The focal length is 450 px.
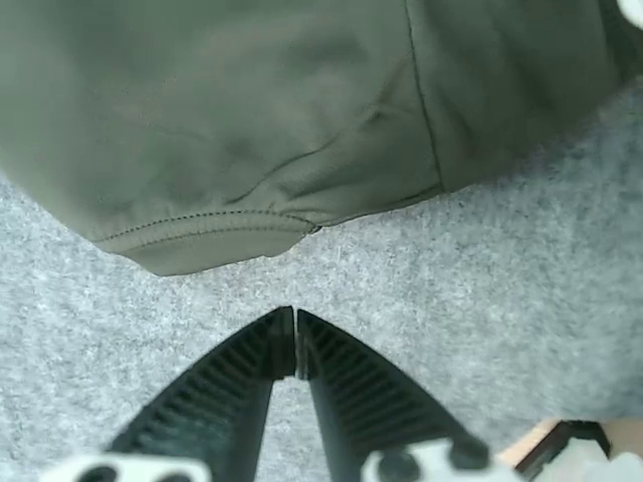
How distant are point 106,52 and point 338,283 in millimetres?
122

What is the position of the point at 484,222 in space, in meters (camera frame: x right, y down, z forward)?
(0.062, -0.007, 0.170)

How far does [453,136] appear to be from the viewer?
6.16 inches

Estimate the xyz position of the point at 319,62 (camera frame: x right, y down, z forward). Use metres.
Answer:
(0.000, -0.064, 0.161)

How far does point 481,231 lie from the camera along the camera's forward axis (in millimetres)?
171

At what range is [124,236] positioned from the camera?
168mm

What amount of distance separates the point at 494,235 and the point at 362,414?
10.8 cm

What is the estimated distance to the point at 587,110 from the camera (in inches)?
5.87

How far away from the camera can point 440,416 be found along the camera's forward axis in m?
0.082

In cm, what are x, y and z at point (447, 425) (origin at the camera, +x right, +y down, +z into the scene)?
(2.3, 3.2, 8.0)

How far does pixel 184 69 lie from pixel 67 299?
0.408ft

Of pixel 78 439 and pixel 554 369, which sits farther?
pixel 78 439

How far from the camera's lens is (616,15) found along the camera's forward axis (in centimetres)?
14.2

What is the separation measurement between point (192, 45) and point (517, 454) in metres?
0.207

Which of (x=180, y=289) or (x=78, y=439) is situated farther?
(x=78, y=439)

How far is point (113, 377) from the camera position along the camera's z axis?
0.223 m

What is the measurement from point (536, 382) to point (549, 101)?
0.105m

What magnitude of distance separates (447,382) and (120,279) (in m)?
0.151

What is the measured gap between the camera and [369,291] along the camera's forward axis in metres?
0.185

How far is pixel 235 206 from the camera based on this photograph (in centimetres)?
16.5

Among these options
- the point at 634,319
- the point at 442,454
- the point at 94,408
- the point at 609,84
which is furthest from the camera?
the point at 94,408

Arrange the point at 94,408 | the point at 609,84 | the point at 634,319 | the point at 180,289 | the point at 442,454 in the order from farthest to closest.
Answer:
1. the point at 94,408
2. the point at 180,289
3. the point at 634,319
4. the point at 609,84
5. the point at 442,454

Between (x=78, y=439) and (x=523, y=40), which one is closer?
(x=523, y=40)
